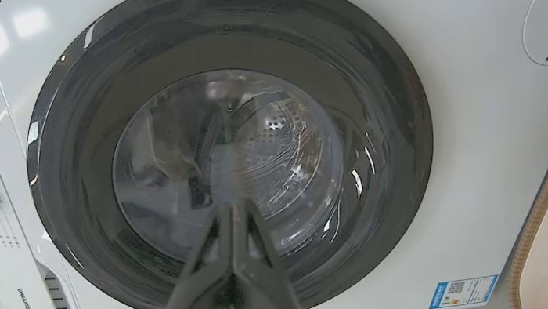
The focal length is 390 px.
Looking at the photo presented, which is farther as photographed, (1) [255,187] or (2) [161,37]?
(1) [255,187]

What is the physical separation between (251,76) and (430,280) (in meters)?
0.47

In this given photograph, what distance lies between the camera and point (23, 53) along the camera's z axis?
41.9 cm

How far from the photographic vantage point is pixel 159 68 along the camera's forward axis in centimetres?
42.6

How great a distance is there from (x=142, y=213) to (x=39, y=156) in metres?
0.16

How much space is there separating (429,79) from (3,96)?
52.4 centimetres

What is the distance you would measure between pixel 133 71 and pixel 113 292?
1.133 ft

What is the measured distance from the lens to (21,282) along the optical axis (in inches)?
23.03

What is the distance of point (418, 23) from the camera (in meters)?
0.47

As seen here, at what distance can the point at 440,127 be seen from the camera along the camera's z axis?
54.0 centimetres

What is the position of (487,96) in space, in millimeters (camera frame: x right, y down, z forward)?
(272, -73, 536)

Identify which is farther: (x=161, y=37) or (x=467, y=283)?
(x=467, y=283)

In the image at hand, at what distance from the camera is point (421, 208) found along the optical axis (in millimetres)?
595

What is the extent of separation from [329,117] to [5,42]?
0.39 meters

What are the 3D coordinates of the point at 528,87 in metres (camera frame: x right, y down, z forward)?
(0.327, -0.085, 0.542)

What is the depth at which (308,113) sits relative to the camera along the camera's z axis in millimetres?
521

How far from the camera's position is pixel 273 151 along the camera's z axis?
56.1 cm

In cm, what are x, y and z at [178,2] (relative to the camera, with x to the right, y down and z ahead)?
(-9.9, -15.4, 39.5)

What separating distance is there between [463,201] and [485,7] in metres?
0.27

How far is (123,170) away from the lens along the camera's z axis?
19.83 inches

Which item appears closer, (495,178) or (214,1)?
(214,1)
